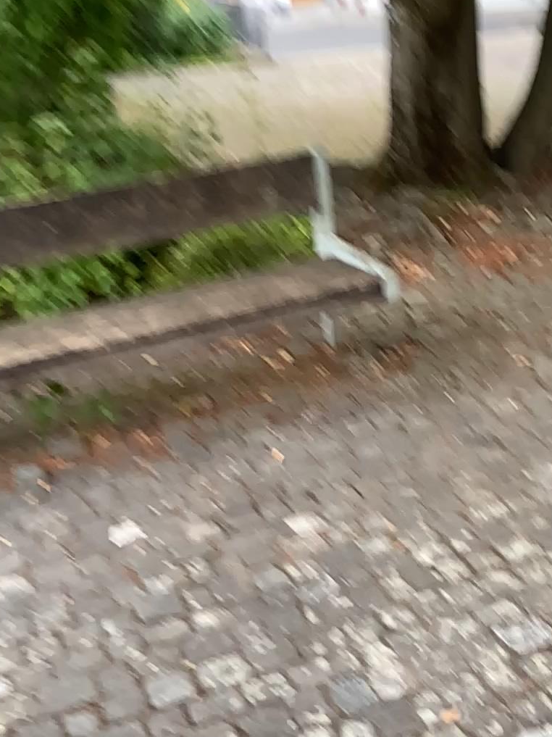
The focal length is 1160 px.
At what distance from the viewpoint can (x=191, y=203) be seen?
4.03 m

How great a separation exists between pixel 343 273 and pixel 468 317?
2.51ft

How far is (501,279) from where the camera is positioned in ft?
16.1

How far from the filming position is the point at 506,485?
311 cm

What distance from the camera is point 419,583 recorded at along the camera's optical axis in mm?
2696

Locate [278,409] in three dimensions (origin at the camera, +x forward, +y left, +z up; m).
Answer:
(3.82, -0.01, -0.14)

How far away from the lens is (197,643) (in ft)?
8.45

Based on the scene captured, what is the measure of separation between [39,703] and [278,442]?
1310 millimetres

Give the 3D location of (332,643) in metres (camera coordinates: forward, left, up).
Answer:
(2.51, -0.12, -0.60)

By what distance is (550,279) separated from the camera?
485 cm

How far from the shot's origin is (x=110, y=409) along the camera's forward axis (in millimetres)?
3955

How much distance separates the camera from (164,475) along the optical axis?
11.3 feet

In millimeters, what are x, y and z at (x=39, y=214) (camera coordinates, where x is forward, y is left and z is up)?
(3891, 777, 510)

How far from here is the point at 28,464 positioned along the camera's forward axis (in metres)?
3.60
